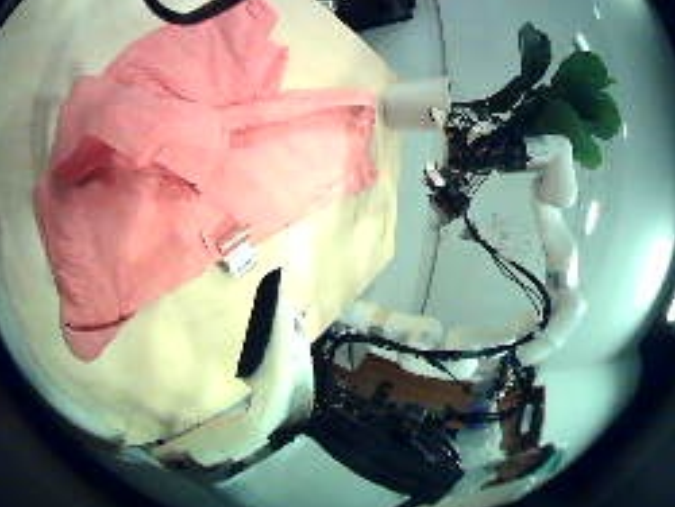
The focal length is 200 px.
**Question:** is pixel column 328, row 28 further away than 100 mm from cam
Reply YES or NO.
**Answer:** YES

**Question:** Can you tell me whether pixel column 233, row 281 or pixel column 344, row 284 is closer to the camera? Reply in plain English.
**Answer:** Looking at pixel column 233, row 281 and pixel column 344, row 284, what sits nearer the lens is pixel column 233, row 281.

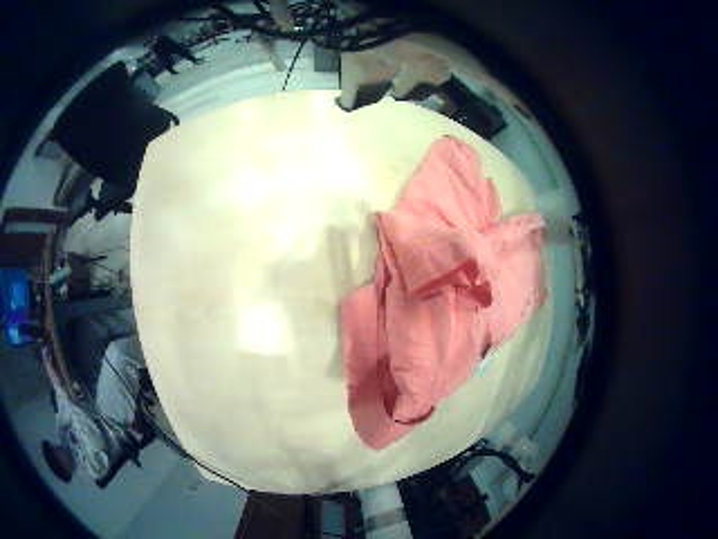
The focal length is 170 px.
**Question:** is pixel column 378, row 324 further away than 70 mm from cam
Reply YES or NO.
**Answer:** YES

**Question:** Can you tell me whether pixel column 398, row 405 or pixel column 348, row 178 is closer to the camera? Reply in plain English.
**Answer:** Looking at pixel column 398, row 405 and pixel column 348, row 178, what sits nearer the lens is pixel column 398, row 405.

